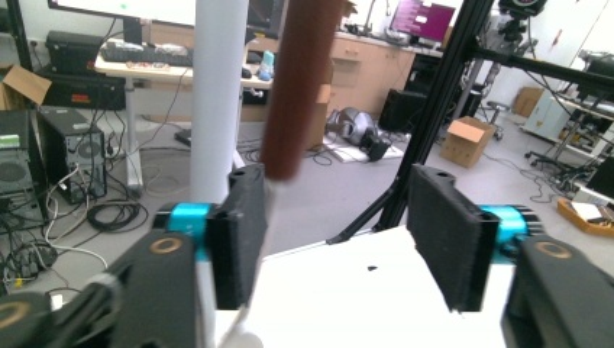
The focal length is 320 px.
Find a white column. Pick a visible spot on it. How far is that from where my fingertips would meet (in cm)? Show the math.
Where the fingertips would meet: pixel (333, 194), depth ≈ 11.4 cm
White column: pixel (217, 94), depth ≈ 12.9 cm
Ahead = object depth - fingertip depth = 12.9 - 11.4 = 1.5 cm
Right of the fingertips ≈ -4.6 cm
Down from the fingertips ≈ -4.0 cm
Distance = √(ahead² + right² + down²) = √(1.5² + (-4.6)² + (-4.0)²) = 6.3 cm
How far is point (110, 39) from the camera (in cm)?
145.7
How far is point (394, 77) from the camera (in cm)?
334.3
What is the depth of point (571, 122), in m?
3.932
